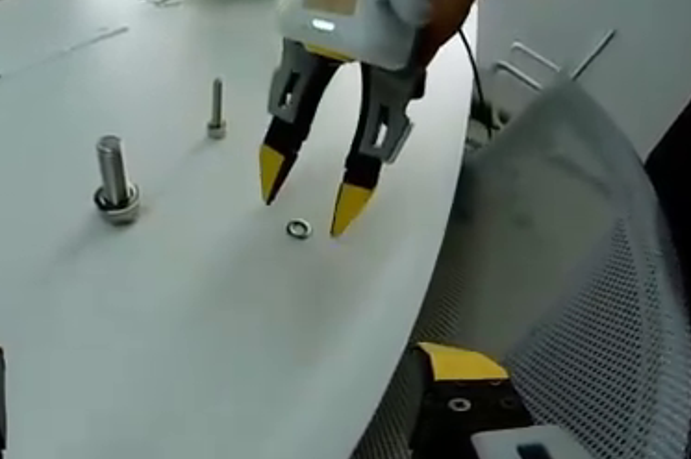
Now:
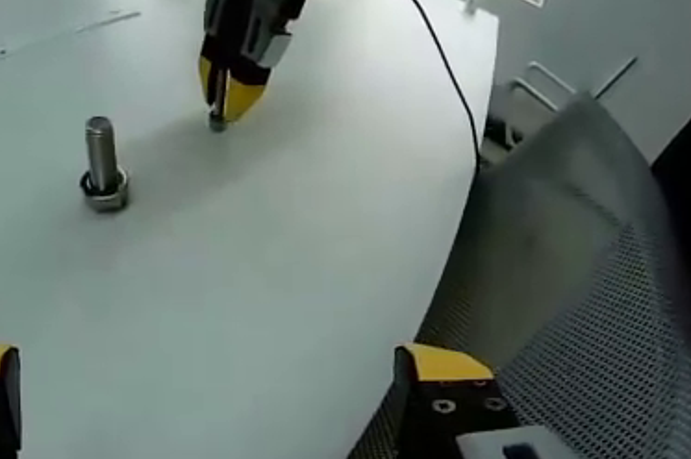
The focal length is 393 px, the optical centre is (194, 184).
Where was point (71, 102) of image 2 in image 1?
[72, 123]
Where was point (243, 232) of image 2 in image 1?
[250, 234]
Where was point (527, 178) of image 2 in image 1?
[515, 161]
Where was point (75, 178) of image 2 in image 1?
[88, 195]
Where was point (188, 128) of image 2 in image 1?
[187, 139]
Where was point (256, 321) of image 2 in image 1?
[271, 315]
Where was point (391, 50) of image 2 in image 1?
hidden
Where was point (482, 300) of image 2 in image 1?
[479, 279]
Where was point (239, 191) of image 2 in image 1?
[243, 196]
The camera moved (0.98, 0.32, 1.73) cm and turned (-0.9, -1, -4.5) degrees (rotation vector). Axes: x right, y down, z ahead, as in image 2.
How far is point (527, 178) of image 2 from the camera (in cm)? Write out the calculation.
Match in image 1: (515, 161)
Lens distortion: too large to triangulate
Estimated depth ≈ 25.9 cm
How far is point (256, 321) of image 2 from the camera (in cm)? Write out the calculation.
Match in image 1: (271, 315)
Lens distortion: too large to triangulate
Estimated depth ≈ 21.3 cm
